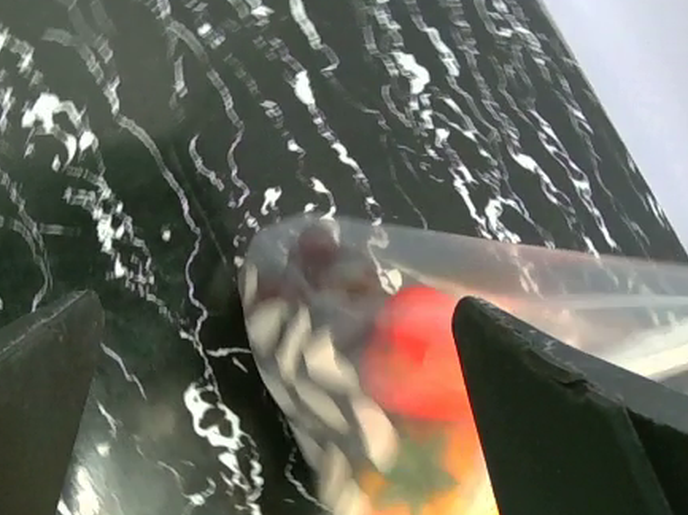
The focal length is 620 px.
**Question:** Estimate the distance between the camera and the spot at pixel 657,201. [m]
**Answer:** 0.705

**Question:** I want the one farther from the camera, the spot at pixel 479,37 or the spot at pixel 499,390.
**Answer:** spot at pixel 479,37

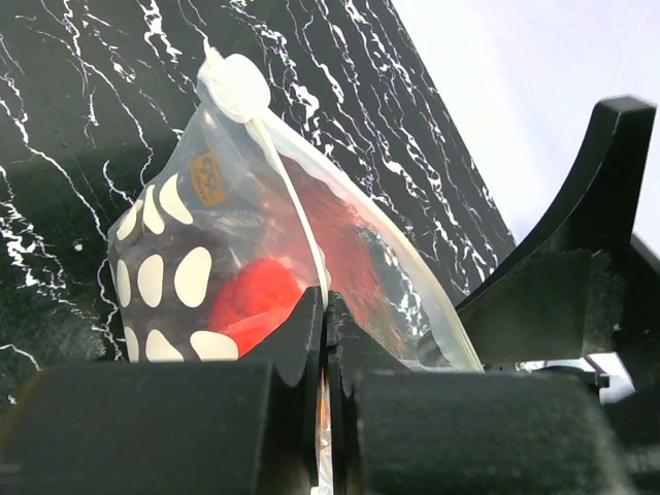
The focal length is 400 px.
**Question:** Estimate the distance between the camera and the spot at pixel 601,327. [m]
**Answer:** 0.157

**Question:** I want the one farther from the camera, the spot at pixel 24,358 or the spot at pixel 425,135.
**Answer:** spot at pixel 425,135

